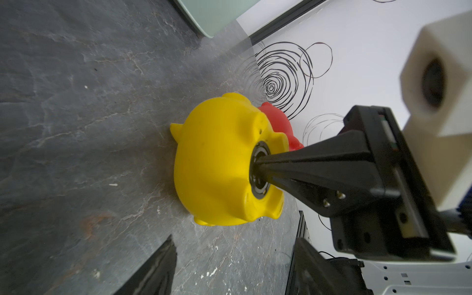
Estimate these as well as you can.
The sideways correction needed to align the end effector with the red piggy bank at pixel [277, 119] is 7.1 cm right.
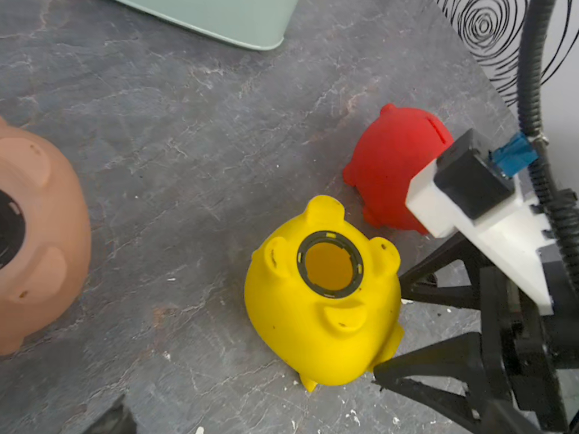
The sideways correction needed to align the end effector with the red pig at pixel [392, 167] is 7.8 cm right.
